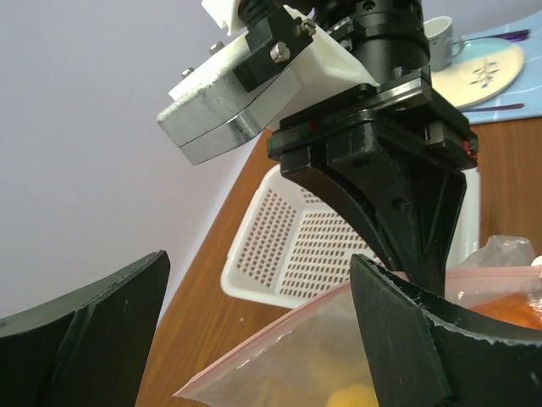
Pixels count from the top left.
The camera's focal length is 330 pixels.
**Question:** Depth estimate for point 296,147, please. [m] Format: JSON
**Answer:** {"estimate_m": 0.15}

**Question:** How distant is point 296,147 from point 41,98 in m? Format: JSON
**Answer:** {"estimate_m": 0.56}

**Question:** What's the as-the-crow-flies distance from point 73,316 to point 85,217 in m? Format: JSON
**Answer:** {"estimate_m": 0.58}

